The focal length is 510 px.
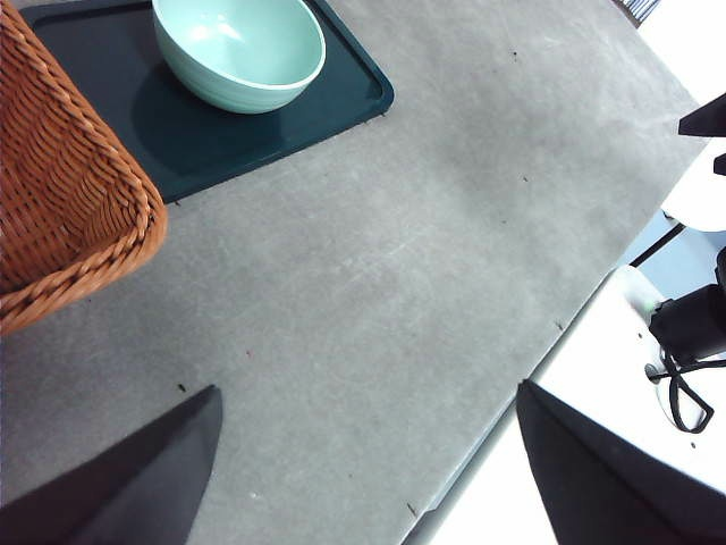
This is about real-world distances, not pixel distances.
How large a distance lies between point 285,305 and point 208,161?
116mm

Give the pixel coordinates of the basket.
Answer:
(68,193)

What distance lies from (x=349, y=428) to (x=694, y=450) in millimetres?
344

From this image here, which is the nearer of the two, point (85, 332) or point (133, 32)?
point (85, 332)

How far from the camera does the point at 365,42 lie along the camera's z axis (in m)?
0.51

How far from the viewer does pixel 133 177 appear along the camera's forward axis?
0.872ft

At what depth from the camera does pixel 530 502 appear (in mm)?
366

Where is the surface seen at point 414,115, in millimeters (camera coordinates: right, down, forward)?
(41, -151, 493)

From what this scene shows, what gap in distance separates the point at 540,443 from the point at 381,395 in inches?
9.79

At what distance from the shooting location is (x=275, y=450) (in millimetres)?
302

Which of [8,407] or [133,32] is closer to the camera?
[8,407]

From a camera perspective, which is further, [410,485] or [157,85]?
[157,85]

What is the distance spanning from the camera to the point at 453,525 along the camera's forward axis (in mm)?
332

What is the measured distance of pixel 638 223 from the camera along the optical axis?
59.3 centimetres

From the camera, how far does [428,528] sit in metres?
0.33

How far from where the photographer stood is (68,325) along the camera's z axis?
28.0 cm

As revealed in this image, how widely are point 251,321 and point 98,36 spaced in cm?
23.2

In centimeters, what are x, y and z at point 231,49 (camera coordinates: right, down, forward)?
(-11.2, -18.0, 41.6)
